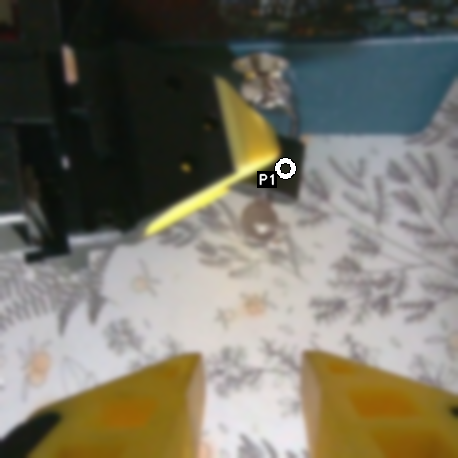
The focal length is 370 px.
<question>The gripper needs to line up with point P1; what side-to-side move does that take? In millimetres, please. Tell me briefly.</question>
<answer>It comes to 15 millimeters right.</answer>
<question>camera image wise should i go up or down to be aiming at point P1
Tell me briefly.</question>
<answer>Up, toward point P1.</answer>
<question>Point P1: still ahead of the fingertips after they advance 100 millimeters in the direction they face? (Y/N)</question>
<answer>N</answer>
